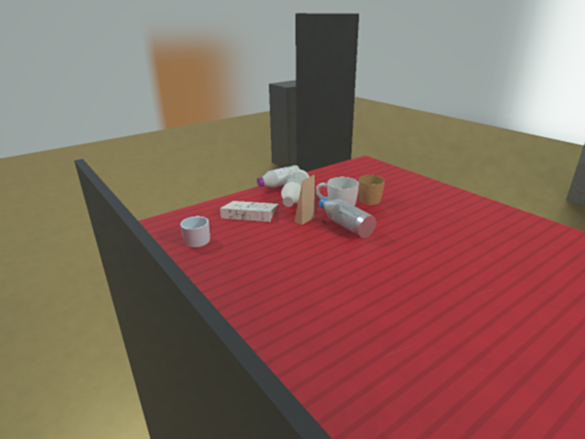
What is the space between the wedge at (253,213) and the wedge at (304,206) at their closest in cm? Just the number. 7
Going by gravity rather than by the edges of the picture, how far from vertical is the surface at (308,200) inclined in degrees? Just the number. 0
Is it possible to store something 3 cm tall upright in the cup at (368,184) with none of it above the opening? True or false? true
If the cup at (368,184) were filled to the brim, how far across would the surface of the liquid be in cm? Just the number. 7
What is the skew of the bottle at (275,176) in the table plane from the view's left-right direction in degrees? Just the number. 31
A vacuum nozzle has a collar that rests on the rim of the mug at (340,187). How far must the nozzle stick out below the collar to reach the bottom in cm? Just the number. 7
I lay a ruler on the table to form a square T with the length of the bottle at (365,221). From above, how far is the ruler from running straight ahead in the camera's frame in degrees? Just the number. 55
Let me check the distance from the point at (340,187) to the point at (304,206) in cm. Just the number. 18
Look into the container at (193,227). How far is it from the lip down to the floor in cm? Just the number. 5
